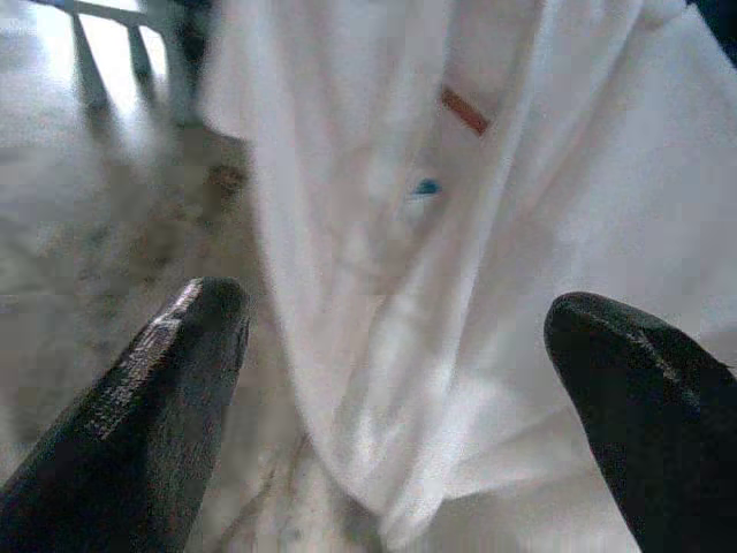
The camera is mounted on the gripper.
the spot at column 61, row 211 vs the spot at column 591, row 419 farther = The spot at column 61, row 211.
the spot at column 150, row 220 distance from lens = 1035 mm.
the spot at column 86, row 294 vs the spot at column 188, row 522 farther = The spot at column 86, row 294.
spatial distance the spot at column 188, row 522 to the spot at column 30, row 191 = 1230 mm.
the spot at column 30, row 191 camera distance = 1042 mm.
